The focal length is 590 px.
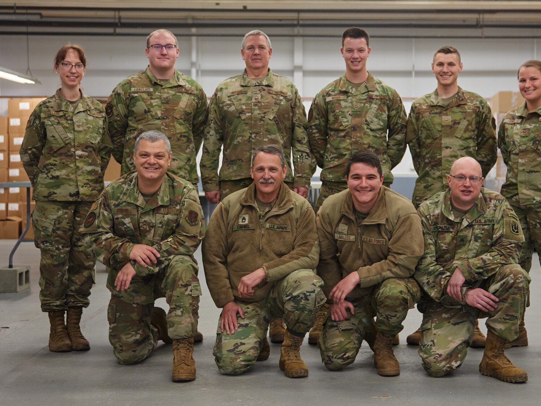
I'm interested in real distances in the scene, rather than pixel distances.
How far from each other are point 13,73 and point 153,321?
7.68 meters

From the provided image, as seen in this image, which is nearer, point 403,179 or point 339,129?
point 339,129

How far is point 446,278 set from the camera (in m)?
3.00

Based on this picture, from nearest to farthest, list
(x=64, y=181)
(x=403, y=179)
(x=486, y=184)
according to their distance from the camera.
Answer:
(x=64, y=181) < (x=486, y=184) < (x=403, y=179)

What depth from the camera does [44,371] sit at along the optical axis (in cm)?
312

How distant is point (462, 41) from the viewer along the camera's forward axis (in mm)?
11319

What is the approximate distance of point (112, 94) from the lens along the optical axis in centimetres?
389

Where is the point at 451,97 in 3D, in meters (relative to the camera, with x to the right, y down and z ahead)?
(1.16, -0.68, 3.76)

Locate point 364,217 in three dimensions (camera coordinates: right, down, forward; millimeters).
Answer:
(512, 78, 3198)

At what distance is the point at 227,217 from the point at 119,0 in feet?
24.3

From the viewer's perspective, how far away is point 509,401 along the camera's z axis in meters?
2.53

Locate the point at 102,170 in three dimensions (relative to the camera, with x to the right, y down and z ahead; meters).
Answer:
(-1.06, -0.21, 3.82)

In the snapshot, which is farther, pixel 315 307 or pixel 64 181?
pixel 64 181

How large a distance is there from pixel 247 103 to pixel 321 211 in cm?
95

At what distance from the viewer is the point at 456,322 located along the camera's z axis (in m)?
3.04

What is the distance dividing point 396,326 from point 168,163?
1482 mm

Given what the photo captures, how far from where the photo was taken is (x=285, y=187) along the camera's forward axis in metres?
3.27

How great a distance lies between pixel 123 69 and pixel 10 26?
226 centimetres

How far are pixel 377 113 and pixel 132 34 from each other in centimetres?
892

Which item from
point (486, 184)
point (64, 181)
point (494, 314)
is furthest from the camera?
point (486, 184)

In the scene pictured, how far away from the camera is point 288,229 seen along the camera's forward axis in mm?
3187

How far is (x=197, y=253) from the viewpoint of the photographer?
31.2 ft

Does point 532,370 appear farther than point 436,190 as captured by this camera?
No
